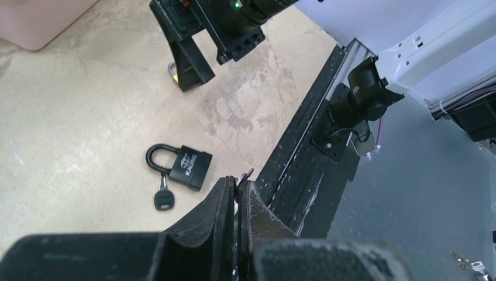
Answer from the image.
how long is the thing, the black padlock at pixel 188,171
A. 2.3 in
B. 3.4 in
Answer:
B
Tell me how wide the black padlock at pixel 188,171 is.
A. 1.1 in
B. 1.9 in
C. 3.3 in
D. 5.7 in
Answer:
B
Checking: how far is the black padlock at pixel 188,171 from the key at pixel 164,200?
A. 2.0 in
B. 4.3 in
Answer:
A
